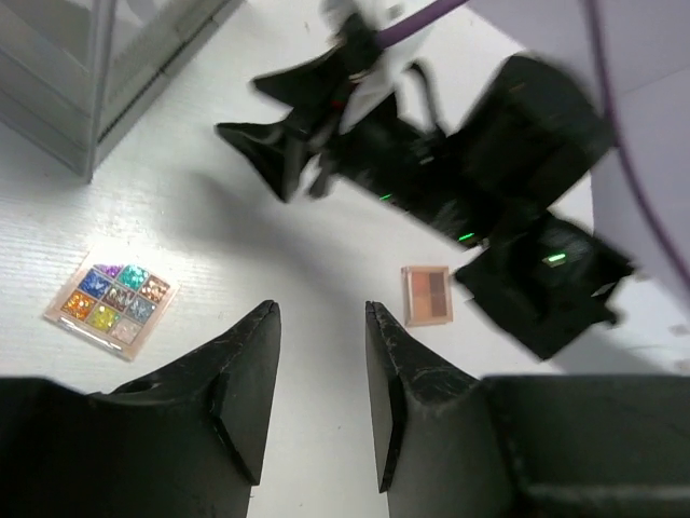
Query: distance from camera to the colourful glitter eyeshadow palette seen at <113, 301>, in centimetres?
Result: around 32.9 cm
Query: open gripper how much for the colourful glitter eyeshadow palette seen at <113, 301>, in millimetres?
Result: around 70 mm
